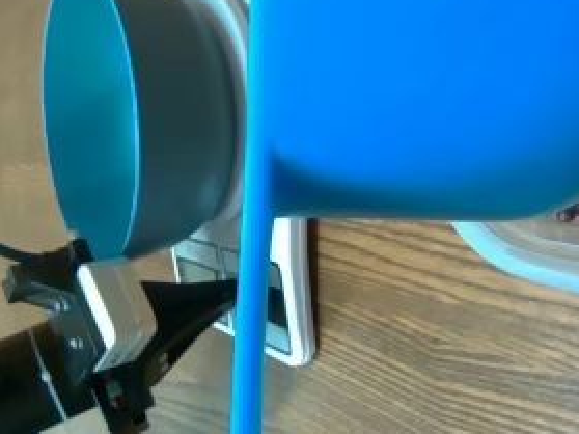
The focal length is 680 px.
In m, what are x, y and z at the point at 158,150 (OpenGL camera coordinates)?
(-0.061, 0.031, -0.311)

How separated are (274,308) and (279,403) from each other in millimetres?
79

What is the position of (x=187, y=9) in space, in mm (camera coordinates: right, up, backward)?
(-54, 109, -354)

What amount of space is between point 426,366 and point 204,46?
7.50 inches

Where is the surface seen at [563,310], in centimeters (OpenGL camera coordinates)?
(10.1, -3.5, -25.2)

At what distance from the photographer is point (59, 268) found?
304 mm

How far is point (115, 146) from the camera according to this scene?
45.0 cm

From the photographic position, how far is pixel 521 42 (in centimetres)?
7.6

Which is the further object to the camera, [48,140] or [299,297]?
[48,140]

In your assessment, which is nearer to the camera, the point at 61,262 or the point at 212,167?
the point at 61,262

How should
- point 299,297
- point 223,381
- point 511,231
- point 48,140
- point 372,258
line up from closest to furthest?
1. point 511,231
2. point 372,258
3. point 299,297
4. point 48,140
5. point 223,381

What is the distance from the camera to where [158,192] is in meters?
0.321

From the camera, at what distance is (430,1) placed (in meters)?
0.075

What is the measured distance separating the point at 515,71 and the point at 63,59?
0.397 meters

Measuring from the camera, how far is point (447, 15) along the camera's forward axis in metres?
0.075

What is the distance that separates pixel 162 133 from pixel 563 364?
195 mm

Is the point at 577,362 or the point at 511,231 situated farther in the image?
the point at 577,362

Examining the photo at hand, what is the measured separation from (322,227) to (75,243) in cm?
13.2

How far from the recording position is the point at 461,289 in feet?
0.961

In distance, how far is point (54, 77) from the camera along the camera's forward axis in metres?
0.431

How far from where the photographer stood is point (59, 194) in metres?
0.434

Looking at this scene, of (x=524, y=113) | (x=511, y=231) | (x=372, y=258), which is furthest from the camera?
(x=372, y=258)
